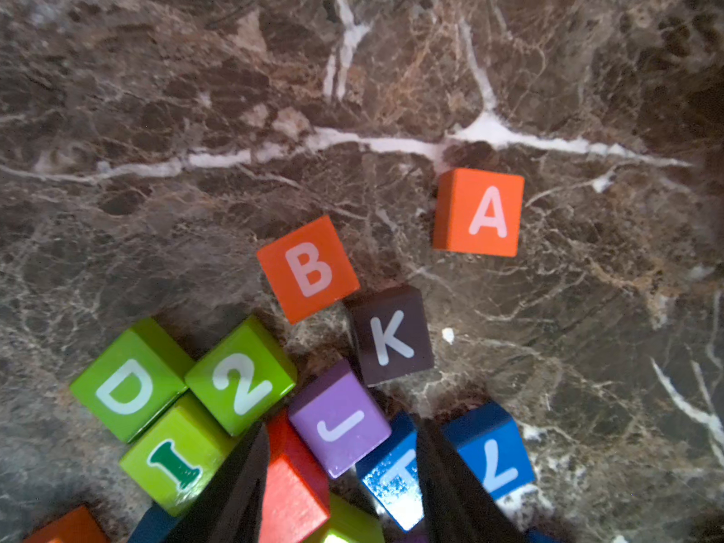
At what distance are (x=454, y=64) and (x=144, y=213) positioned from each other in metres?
0.14

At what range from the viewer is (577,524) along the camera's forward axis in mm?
160

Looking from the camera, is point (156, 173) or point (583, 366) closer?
point (156, 173)

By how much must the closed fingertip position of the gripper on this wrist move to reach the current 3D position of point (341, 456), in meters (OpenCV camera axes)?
(-0.002, 0.019, 0.023)

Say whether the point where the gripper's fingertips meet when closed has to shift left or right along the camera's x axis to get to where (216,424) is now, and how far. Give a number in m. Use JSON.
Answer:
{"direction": "left", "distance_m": 0.048}

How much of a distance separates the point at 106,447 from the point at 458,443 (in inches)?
5.64

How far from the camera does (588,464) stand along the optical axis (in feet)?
0.52

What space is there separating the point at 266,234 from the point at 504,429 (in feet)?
0.40

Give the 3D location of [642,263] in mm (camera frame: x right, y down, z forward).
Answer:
(132, -4, 154)

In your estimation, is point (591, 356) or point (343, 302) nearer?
point (343, 302)

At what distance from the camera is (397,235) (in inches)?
5.20

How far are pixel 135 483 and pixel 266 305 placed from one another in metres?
0.09

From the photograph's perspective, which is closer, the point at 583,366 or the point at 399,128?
the point at 399,128

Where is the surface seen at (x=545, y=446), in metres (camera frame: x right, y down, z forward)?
(0.086, 0.077, 0.153)

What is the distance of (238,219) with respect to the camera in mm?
120

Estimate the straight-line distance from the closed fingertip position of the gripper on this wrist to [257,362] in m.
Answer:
0.04

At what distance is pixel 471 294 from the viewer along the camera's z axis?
140mm

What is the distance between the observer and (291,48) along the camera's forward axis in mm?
118

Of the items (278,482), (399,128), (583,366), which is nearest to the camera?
(278,482)

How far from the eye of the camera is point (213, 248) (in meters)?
0.12

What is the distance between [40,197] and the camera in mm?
107

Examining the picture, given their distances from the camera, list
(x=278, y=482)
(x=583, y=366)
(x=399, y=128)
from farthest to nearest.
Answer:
(x=583, y=366) → (x=399, y=128) → (x=278, y=482)

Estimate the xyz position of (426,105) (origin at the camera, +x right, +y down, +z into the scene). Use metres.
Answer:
(0.026, -0.066, 0.130)

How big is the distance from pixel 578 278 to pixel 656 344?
0.05 m

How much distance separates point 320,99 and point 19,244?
0.13m

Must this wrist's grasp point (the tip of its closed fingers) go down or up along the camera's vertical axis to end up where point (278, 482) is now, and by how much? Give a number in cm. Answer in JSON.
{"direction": "down", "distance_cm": 1.8}

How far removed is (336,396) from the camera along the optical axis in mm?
117
